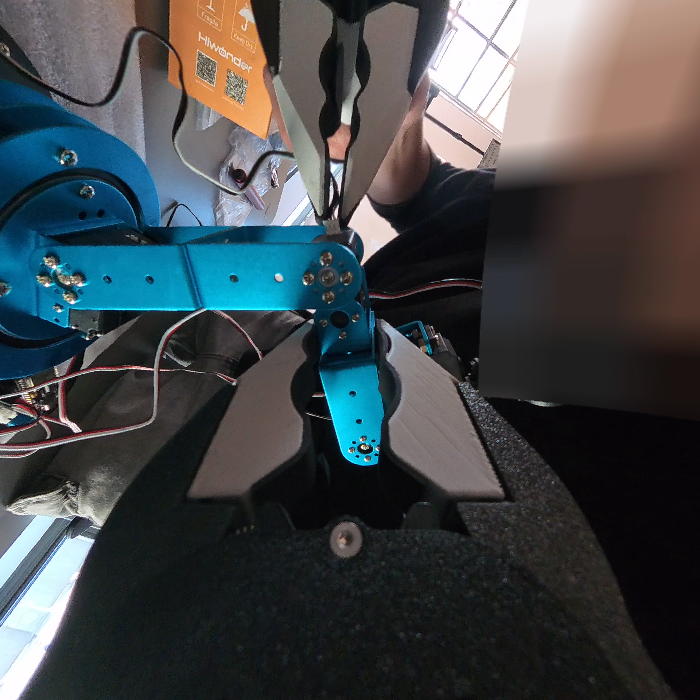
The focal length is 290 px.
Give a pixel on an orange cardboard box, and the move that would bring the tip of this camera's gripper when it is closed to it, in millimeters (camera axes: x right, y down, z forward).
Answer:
(220, 64), offset (-100, -205, 73)

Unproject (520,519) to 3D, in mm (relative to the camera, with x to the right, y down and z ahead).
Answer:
(34, 34, 58)

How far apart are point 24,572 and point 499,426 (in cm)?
212.8

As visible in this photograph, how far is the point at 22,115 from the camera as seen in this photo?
3.95 inches

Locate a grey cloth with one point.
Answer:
[114,440]

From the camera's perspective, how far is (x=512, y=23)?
168.67 inches

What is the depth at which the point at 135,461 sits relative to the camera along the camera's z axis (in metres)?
0.364

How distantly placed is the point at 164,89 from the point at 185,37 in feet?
0.145

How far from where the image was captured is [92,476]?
35.3cm

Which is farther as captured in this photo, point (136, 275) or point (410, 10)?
point (410, 10)

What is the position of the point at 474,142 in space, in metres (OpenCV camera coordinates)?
(1.913, -3.185, 4.513)

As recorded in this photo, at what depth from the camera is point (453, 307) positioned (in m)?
0.210

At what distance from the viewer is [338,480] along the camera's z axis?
213mm

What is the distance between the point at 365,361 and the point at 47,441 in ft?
0.963

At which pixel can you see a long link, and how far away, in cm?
(189, 276), 11.3 cm

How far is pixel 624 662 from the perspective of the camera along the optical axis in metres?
0.042

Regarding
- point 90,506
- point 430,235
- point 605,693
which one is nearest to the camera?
point 605,693

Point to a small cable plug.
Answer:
(332, 226)

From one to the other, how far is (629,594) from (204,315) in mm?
595

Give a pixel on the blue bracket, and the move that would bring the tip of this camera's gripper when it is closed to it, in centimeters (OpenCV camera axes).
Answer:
[352, 382], offset (0.1, 2.9, -1.9)

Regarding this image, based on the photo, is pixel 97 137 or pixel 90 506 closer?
pixel 97 137

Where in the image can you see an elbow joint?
(327,278)

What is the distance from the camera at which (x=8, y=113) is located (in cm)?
9.8
